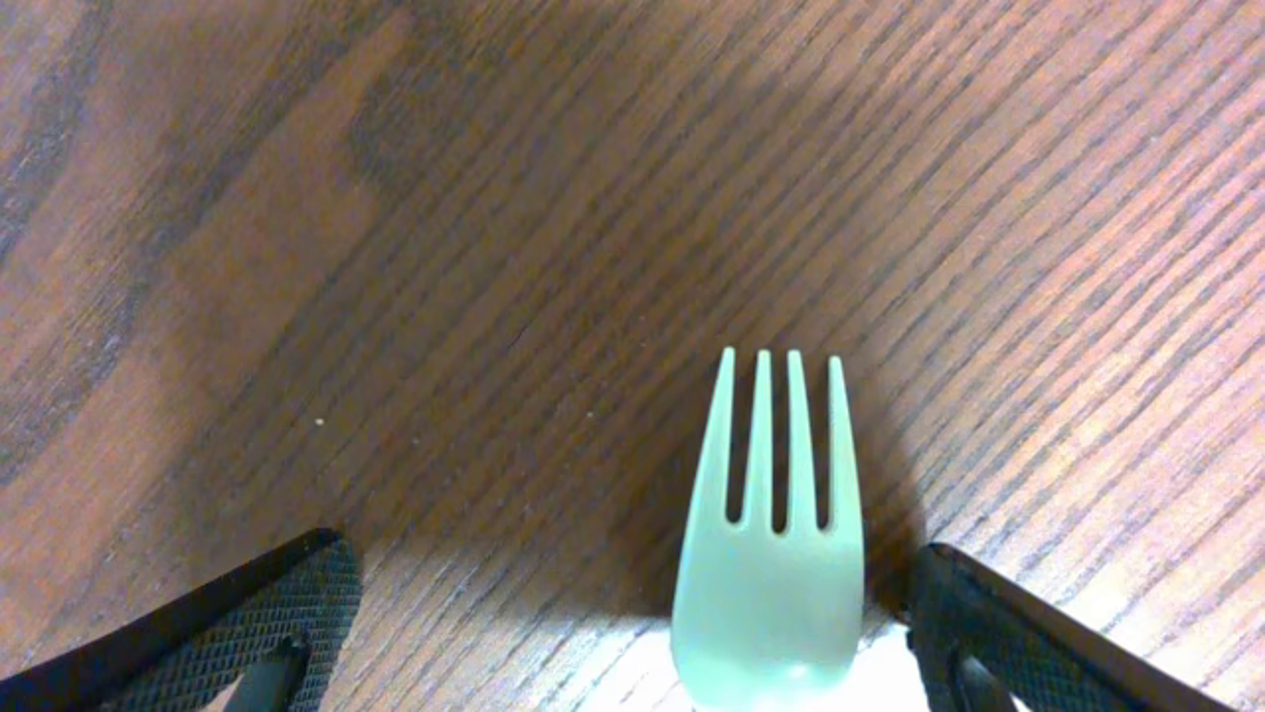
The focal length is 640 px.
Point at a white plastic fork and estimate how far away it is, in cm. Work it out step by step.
Location: (771, 584)
Edges: (686, 529), (860, 529)
Apparent size = 860 - 686 = 174 px
Physical size ~ 2.4 cm
Distance = focal length * physical size / apparent size = 640 * 2.4 / 174 = 8.8 cm
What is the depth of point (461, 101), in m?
0.088
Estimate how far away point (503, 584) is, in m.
0.096
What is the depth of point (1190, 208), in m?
0.088
